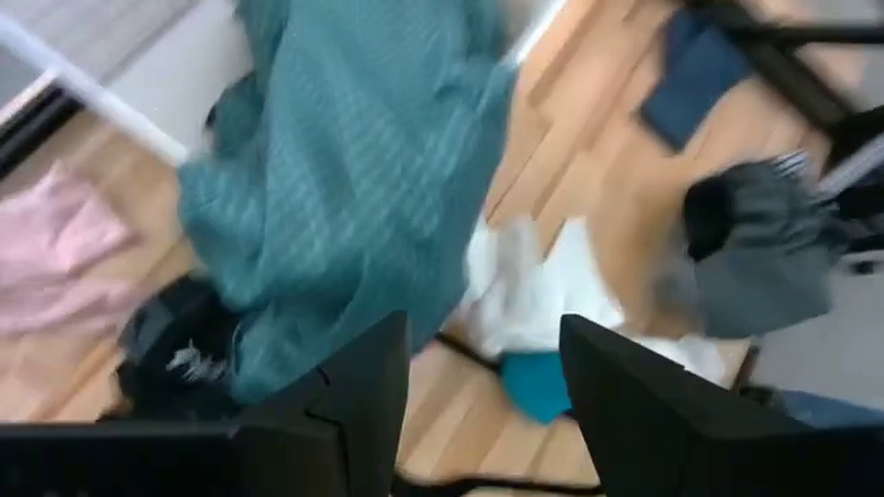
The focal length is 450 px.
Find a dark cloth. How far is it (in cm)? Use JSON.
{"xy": [765, 236], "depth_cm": 47.5}
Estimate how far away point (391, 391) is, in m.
0.086
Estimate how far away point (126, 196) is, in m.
0.392
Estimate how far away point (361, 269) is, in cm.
21.5
